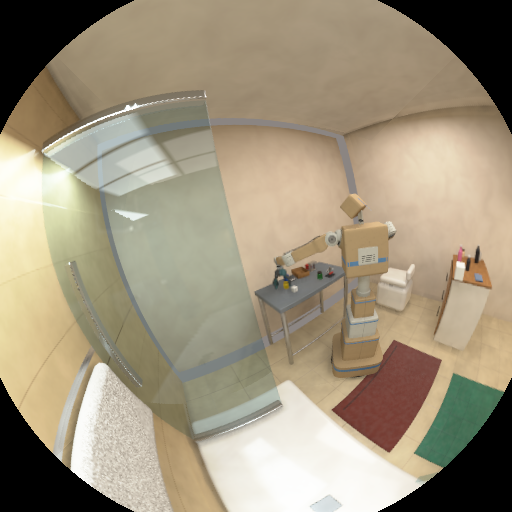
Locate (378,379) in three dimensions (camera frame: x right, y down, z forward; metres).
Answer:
(1.149, 1.158, 1.006)

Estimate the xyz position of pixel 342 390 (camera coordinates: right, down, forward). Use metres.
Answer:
(0.795, 1.236, 1.082)

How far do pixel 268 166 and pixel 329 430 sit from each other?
2.636 meters

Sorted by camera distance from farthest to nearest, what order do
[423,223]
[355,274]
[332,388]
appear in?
1. [423,223]
2. [332,388]
3. [355,274]

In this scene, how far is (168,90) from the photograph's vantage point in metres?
0.697

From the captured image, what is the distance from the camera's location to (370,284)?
2617 mm

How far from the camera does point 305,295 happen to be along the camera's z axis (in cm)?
148.0

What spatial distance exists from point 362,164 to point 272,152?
155.8cm

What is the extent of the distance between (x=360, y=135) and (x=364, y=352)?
296.7 cm

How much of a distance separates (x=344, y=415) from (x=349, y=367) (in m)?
0.457

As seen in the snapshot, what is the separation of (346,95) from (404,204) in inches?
66.06

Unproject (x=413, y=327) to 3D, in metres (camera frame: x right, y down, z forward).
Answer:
(1.970, 0.894, 1.351)

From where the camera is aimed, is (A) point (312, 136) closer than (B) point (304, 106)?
No

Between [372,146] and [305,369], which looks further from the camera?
[372,146]

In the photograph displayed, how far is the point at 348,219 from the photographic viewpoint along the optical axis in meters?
2.633

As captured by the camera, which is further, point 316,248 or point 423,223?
point 423,223

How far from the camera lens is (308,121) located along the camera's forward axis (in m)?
1.683

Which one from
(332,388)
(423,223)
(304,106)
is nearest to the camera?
(332,388)

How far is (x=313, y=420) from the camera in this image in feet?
2.708

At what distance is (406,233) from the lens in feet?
6.018

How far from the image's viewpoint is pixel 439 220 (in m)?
1.284

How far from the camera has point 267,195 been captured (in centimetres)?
188.3

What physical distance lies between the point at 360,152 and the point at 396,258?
1804mm
